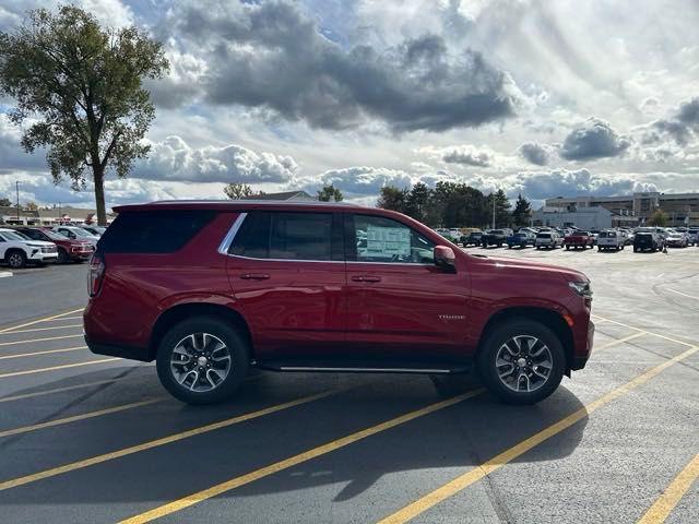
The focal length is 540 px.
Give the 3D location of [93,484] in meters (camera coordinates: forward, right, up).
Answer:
(3.63, -1.73, -1.50)

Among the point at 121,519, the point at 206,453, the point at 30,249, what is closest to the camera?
the point at 121,519

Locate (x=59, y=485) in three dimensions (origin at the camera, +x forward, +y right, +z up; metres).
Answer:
(3.62, -1.95, -1.50)

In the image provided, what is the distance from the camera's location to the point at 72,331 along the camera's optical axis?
9023mm

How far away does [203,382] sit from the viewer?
5.22 meters

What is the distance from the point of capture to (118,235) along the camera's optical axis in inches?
209

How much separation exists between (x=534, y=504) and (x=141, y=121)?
36.2 m

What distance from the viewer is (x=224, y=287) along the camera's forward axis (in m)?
5.12

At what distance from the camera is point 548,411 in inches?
203

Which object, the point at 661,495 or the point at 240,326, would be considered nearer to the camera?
the point at 661,495

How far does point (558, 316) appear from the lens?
528cm

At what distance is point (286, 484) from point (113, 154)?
35581 mm

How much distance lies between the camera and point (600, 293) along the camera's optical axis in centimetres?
1477

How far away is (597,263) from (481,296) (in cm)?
2449

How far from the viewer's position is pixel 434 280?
5102mm

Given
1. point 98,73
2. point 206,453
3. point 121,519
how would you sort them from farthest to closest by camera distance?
point 98,73 > point 206,453 > point 121,519

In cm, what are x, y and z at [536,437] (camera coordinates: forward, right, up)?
(449, 156, -146)

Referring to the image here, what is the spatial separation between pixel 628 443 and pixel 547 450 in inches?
28.0

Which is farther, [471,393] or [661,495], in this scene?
[471,393]

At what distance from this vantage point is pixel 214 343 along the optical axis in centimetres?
521

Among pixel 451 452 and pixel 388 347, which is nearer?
pixel 451 452

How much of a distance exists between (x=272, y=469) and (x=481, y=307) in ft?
8.03

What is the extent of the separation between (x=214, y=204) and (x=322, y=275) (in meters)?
1.34
